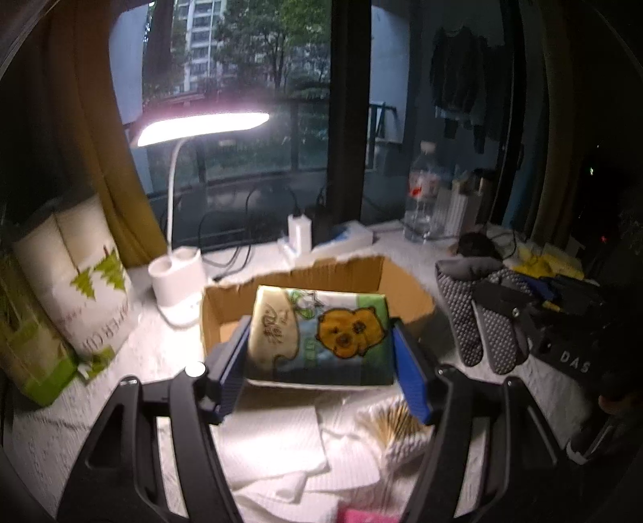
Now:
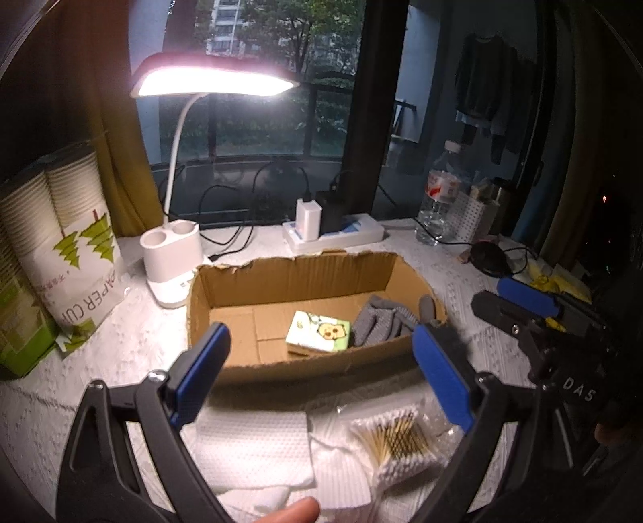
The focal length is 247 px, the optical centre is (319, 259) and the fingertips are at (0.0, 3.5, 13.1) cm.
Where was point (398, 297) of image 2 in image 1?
[391, 295]
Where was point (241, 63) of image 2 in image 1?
[226, 104]
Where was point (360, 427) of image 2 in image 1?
[364, 414]
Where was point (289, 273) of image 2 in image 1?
[287, 285]
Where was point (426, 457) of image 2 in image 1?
[428, 436]
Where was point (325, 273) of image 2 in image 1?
[320, 281]
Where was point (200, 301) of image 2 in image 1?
[210, 319]
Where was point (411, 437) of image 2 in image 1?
[413, 419]
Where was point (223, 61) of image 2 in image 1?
[210, 105]
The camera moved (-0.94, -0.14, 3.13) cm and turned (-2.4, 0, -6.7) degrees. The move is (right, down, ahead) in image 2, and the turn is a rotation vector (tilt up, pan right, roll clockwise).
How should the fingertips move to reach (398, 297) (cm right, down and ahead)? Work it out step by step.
Same point in image 1: (391, 295)
Lens distortion: too large to triangulate
Depth by eye ≈ 33.4 cm
Right of the camera ≈ 11.2 cm
Down from the camera ≈ 5.4 cm
From the fingertips = (right, down, depth) − fingertips = (11.2, 5.4, 33.4) − (0.0, 3.5, 13.1) = (11.2, 1.9, 20.3) cm
Between the fingers? no
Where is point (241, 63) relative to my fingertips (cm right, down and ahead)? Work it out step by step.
Same point in image 1: (226, 104)
Lens distortion: too large to triangulate
Depth by eye ≈ 12.9 cm
Right of the camera ≈ -5.6 cm
Down from the camera ≈ -14.1 cm
From the fingertips = (right, down, depth) − fingertips = (-5.6, -14.1, 12.9) − (0.0, 3.5, 13.1) = (-5.6, -17.6, -0.2) cm
Between the fingers? no
